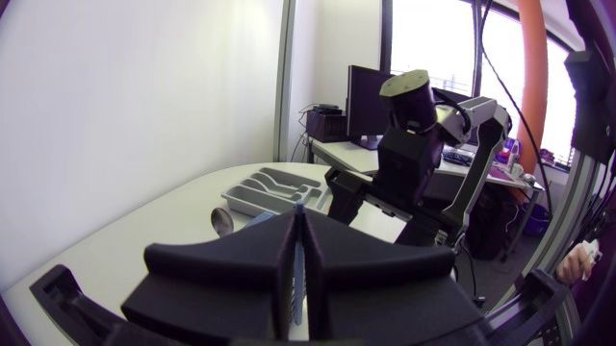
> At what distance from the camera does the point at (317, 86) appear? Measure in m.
Looks like 2.20m.
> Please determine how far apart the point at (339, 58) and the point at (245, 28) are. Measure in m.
Best guess: 1.36m.
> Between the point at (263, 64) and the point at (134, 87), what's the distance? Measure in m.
About 0.83m.
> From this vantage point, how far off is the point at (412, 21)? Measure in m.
Around 1.88m.
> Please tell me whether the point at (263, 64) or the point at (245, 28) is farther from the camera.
The point at (263, 64) sits farther back.
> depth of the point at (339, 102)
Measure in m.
Roughly 2.23m from the viewpoint.
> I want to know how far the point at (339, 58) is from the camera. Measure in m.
It's about 2.09m away.
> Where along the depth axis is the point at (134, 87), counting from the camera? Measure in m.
0.53m or so.
